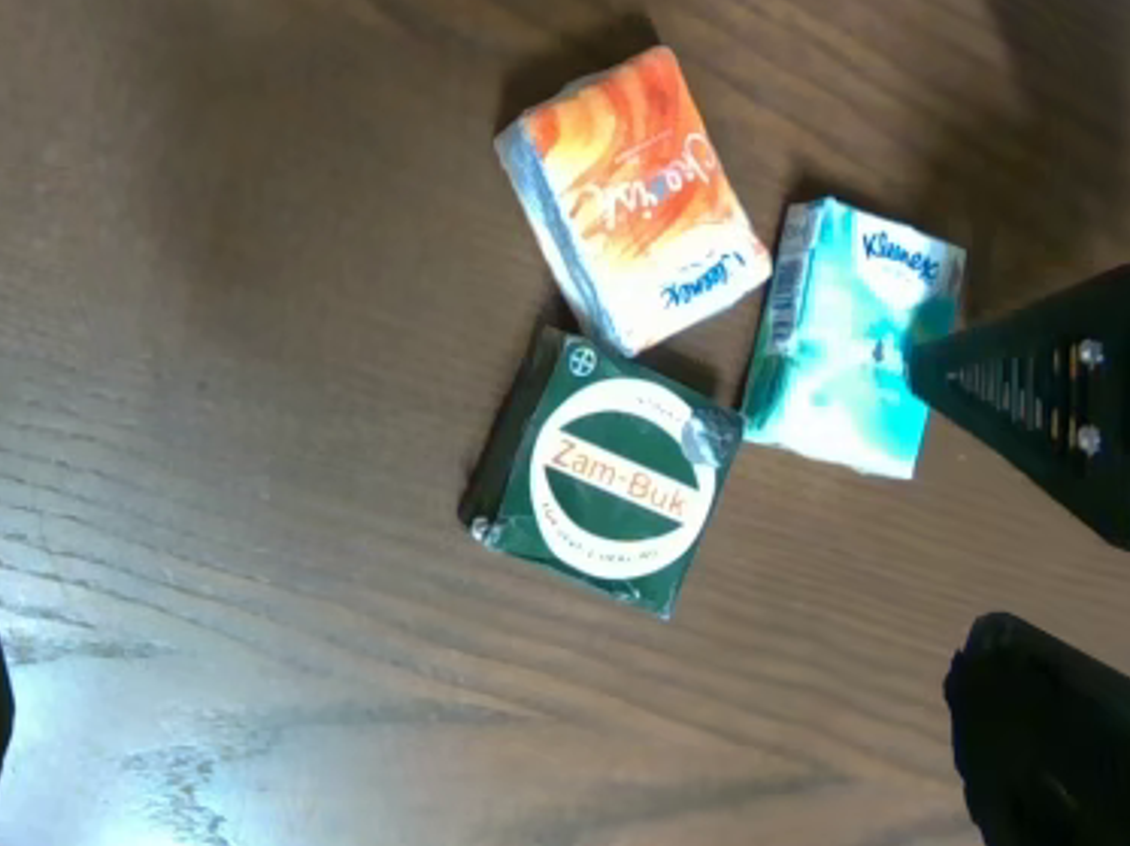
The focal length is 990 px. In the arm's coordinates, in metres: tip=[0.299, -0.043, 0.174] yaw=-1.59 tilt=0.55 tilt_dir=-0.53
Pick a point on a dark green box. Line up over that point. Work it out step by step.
Dark green box: pixel (607, 456)
Spot straight below the gripper: (272, 456)
Error right in the image ≈ 0.089 m
Error up in the image ≈ 0.001 m
Image right, in the arm's axes = (cos(yaw), sin(yaw)) = (cos(-1.59), sin(-1.59)) = (-0.019, -1.000)
Image up, in the arm's axes = (-sin(yaw), cos(yaw)) = (1.000, -0.019)
Move = error right * image right + error up * image up = 0.089 * (-0.019, -1.000) + 0.001 * (1.000, -0.019) = (-0.001, -0.089) m
Goal = tip + move = (0.299, -0.043) + (-0.001, -0.089) = (0.298, -0.132) m
Length of the move = sqrt((-0.001)^2 + (-0.089)^2) = 0.089 m
Lined up already (within 0.02 m)? 0.089 >= 0.02, so no
